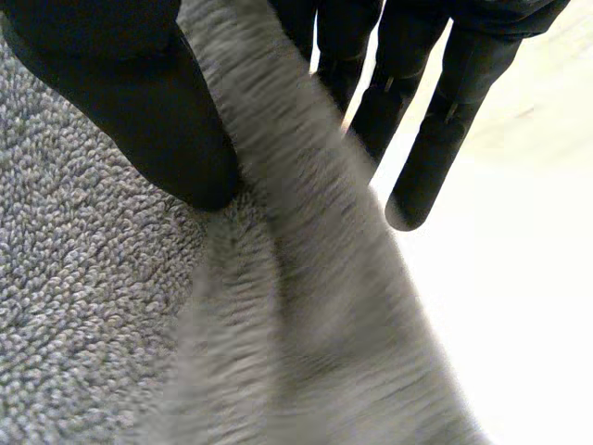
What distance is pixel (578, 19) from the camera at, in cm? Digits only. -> 45.3
